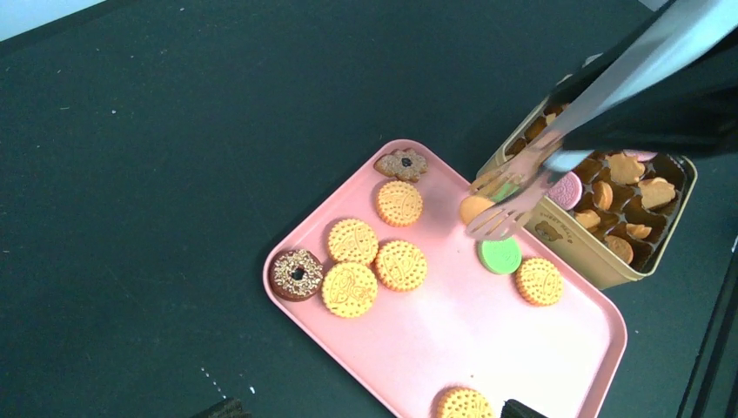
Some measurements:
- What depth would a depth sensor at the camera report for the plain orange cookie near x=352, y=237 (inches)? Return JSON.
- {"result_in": 13.6}
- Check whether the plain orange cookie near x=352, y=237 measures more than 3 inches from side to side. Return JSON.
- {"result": false}
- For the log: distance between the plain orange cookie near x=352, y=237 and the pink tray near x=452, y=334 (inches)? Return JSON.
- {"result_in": 4.9}
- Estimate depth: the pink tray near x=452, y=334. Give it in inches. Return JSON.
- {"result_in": 13.3}
